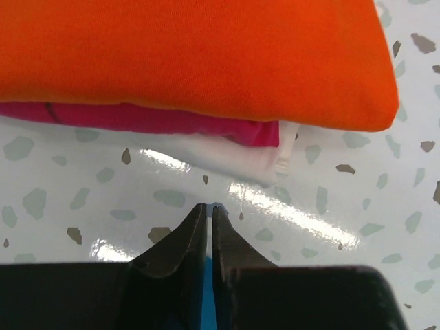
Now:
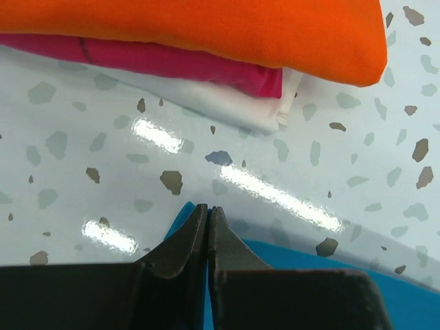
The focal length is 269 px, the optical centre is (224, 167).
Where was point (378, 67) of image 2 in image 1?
[389, 112]
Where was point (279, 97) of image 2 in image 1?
[276, 145]
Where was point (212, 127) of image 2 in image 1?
[205, 177]
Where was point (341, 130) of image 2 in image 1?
[349, 172]
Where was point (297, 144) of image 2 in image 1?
[300, 190]
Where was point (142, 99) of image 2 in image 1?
[127, 149]
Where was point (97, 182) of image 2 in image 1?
[80, 243]
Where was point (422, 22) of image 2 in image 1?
[433, 49]
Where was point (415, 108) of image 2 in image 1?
[433, 143]
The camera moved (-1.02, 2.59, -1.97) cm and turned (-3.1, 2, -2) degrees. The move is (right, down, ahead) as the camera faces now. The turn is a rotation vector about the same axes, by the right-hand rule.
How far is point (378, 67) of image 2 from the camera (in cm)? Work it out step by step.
Same point in image 1: (389, 112)
Lens distortion: small
With the camera's turn undone = (389, 112) rotated by (3.1, -2, 2) degrees = (380, 104)
Shift in y = 104 - 67 = 37 px
Pixels from centre = 104 - 167 = -63 px
Depth = (focal length · move down - pixels from centre · move ahead) / shift = (269 · 2.59 - (-63) · (-1.97)) / 37 = (696.71 - 124.11) / 37 = 572.6 / 37 = 15.5 cm
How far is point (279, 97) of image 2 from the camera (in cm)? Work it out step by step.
Same point in image 1: (276, 145)
Lens distortion: small
With the camera's turn undone = (276, 145) rotated by (3.1, -2, 2) degrees = (268, 132)
Shift in y = 132 - 97 = 35 px
Pixels from centre = 132 - 167 = -35 px
Depth = (focal length · move down - pixels from centre · move ahead) / shift = (269 · 2.59 - (-35) · (-1.97)) / 35 = (696.71 - 68.95) / 35 = 627.76 / 35 = 17.9 cm
